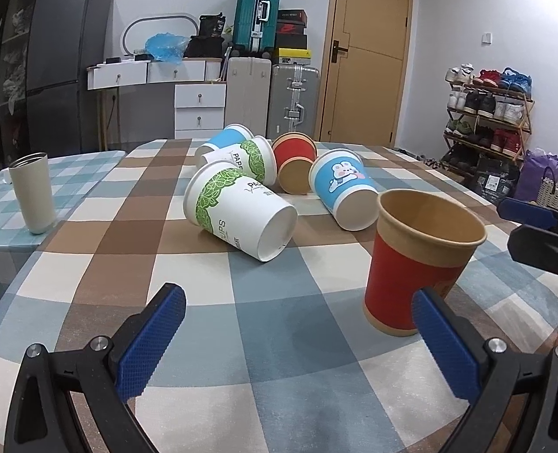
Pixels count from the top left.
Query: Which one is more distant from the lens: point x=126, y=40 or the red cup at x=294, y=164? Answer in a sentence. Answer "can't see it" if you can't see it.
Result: Of the pair point x=126, y=40 and the red cup at x=294, y=164, the one farther out is point x=126, y=40.
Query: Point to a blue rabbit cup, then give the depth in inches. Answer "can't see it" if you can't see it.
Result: x=345, y=191, 11.1in
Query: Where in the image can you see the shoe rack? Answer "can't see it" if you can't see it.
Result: x=486, y=116
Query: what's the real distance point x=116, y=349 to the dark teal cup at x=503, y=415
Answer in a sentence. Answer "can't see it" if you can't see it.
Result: can't see it
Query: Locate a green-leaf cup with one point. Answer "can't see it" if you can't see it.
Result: x=239, y=213
